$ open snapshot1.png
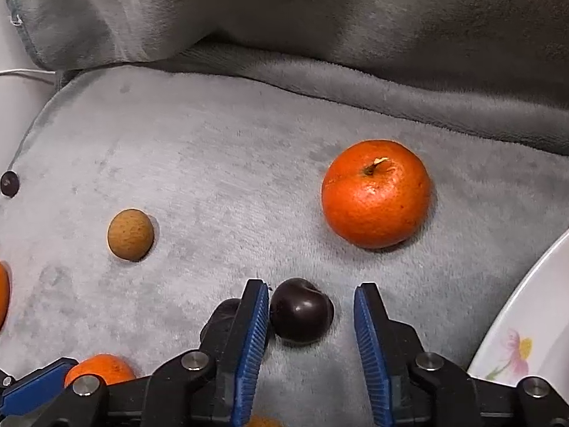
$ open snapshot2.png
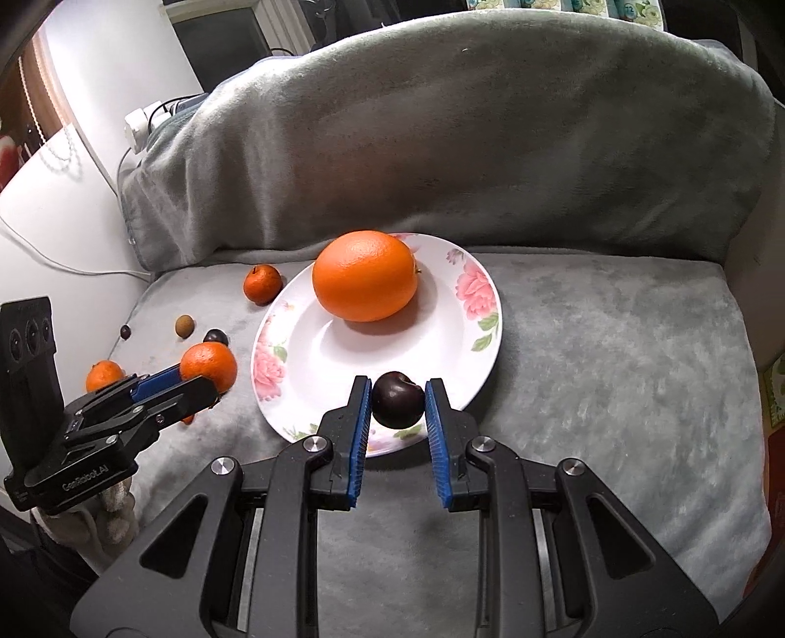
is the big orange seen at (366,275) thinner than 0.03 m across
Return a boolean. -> False
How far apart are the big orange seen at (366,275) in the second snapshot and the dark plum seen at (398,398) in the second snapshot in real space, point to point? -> 0.093 m
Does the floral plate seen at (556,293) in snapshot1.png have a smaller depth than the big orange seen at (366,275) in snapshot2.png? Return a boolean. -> True
